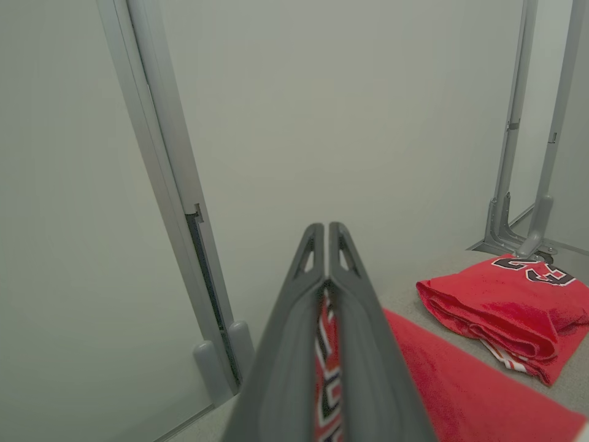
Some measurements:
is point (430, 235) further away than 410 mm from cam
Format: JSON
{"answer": true}

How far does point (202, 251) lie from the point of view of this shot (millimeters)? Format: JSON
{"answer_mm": 527}

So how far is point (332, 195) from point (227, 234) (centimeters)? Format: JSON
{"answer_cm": 23}

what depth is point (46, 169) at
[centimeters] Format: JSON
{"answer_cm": 38}

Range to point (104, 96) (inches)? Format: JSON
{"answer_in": 15}

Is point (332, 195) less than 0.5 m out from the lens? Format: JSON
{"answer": false}

